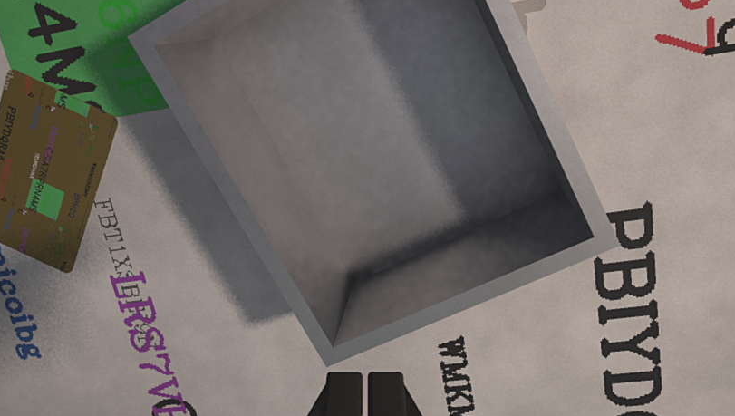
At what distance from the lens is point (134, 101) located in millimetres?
271

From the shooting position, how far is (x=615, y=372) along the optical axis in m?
0.284

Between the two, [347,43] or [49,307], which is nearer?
[347,43]

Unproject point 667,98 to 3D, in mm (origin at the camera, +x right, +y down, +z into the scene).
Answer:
(121, -44, 245)

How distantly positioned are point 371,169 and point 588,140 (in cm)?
9.2

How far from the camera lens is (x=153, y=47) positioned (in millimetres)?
201

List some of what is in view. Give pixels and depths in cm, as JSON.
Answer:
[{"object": "card", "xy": [43, 169], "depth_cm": 28.6}, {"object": "bin", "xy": [379, 149], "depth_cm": 26.2}]

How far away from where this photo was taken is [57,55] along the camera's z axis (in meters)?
0.269

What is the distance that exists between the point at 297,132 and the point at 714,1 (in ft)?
0.565

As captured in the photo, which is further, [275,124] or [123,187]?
[123,187]

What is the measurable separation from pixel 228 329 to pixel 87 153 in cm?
10.7

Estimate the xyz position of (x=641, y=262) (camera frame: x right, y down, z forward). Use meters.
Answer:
(0.120, 0.024, 0.267)

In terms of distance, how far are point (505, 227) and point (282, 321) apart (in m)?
0.118

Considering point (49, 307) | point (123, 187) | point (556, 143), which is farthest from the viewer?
point (49, 307)

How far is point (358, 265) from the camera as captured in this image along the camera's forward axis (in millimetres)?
280

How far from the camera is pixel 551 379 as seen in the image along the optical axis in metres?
0.289

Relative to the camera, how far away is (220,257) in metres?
0.290

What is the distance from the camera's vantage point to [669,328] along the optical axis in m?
0.275
